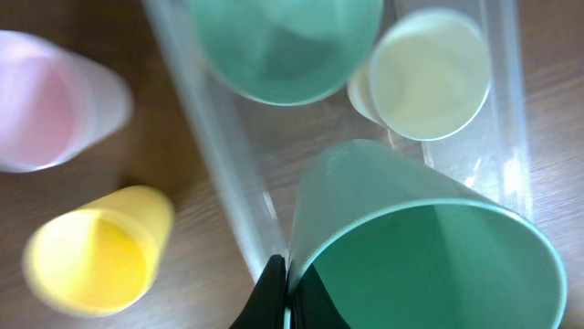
**Using depth, how far is the pink plastic cup at (46, 101) from the spot at (178, 264)? Reply in plain English.**
7.0 inches or so.

**Using depth, how far is the yellow plastic cup at (96, 256) from the spot at (51, 72)? Reply in plain English.**
5.3 inches or so.

**Using depth, how far is the wide translucent green bowl at (284, 46) from the spot at (60, 143)? Reply in plain English.**
6.8 inches or so.

**Using depth, how far is the spot at (130, 162) from the spot at (56, 133)? Reply in plain English.**
3.0 inches or so.

**Using depth, how far is the spot at (20, 48) from the spot at (453, 169)? Reply in plain English.**
13.6 inches or so.

**Is the yellow plastic cup at (96, 256) at a shallower depth than the spot at (130, 162)? (yes/no)**
yes

**Is the pink plastic cup at (46, 101) less than 11 inches from the camera? (yes/no)**
yes

